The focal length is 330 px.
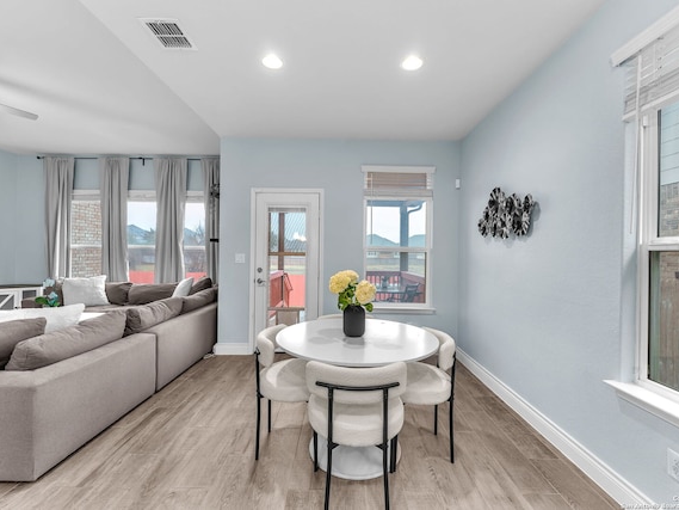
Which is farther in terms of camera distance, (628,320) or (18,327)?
(18,327)

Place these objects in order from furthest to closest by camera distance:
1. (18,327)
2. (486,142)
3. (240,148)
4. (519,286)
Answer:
(240,148) → (486,142) → (519,286) → (18,327)

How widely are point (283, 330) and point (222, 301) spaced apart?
6.53 feet

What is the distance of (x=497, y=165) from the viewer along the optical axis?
120 inches

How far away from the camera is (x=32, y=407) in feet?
5.73

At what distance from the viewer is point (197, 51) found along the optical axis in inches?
89.8

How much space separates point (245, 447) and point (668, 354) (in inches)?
93.3

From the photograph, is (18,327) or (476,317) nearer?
(18,327)

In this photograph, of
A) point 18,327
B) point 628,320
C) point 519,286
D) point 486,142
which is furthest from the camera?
point 486,142

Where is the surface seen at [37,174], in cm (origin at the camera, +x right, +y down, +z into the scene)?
(-493, -131, 543)

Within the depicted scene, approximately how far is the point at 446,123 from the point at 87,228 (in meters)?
5.76

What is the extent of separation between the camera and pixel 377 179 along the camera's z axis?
160 inches

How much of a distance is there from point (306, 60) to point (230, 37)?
1.72 feet

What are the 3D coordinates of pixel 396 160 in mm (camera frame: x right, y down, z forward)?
(705, -1159, 4059)

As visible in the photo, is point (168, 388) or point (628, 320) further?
point (168, 388)

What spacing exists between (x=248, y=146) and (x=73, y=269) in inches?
153

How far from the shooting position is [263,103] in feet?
10.1

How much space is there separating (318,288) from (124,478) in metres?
2.55

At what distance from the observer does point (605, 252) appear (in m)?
1.77

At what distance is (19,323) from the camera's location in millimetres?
2033

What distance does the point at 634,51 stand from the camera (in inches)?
62.0

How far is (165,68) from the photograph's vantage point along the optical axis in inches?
97.9

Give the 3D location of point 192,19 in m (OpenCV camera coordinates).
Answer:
(-0.87, -1.40, 1.97)
